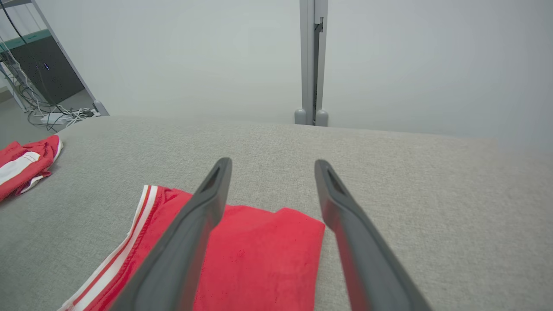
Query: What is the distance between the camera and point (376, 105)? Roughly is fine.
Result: Approximately 61 centimeters
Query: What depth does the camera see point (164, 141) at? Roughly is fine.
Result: Approximately 41 centimeters
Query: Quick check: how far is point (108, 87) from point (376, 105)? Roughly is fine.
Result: Approximately 106 centimeters
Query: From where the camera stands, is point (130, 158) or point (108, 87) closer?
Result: Point (130, 158)
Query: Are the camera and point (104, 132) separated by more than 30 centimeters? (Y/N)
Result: Y
